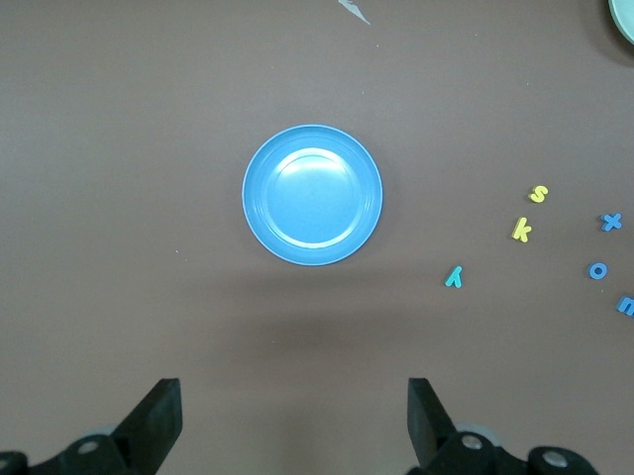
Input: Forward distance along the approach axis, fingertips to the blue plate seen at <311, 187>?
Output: 40.3 cm
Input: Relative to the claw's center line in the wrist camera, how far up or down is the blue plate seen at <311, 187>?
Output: up 10.6 cm
